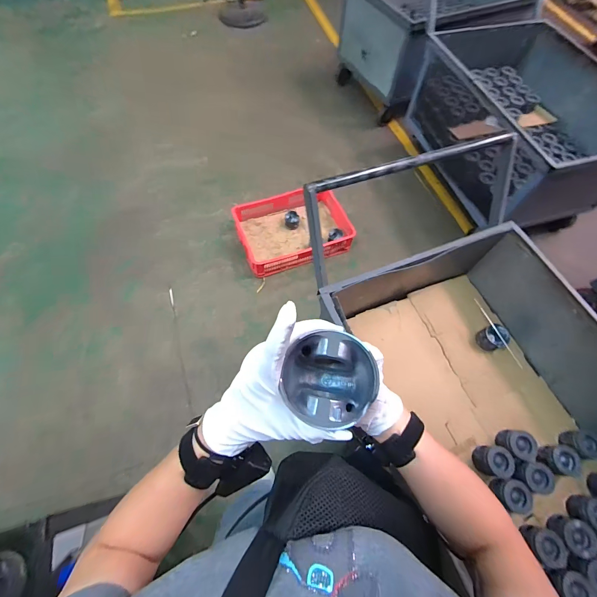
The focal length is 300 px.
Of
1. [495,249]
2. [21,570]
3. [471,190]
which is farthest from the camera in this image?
[471,190]

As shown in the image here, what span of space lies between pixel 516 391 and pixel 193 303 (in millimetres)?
1468

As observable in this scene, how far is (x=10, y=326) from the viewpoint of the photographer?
1.572 m

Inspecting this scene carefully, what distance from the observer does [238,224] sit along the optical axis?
1.634 m

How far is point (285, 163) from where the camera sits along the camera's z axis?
2.087 m

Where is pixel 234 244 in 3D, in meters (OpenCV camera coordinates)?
(-0.366, -0.310, 1.741)

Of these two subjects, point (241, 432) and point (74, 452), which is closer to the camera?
point (241, 432)

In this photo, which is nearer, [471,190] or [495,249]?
[495,249]

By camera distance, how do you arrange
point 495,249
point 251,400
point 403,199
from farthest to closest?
point 403,199 → point 495,249 → point 251,400

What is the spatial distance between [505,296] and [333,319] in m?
0.766

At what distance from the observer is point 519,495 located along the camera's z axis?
896mm

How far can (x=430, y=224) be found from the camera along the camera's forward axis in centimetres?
187.1

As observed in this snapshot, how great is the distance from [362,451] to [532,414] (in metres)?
1.004

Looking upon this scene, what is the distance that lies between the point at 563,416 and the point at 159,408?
157.5cm

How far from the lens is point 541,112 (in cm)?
176.8

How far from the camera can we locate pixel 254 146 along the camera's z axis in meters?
2.171

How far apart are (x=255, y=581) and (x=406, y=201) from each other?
1.975 meters

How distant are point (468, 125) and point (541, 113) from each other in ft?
1.401

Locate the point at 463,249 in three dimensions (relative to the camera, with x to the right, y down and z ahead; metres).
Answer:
(0.680, -0.202, 1.245)

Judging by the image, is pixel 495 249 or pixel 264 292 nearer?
pixel 495 249

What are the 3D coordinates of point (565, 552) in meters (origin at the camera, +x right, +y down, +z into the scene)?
(0.739, 0.704, 0.836)

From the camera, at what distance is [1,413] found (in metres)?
1.451

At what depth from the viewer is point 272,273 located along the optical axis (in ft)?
5.371
